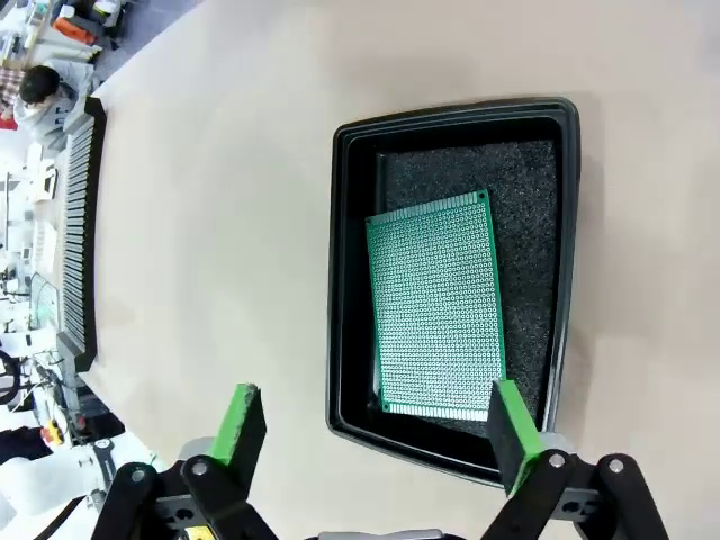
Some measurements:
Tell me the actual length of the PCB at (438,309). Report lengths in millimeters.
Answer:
121
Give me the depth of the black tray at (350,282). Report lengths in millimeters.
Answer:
235
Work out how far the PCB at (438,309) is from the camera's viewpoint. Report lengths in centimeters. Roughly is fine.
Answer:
22
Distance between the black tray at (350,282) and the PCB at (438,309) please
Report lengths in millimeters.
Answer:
53
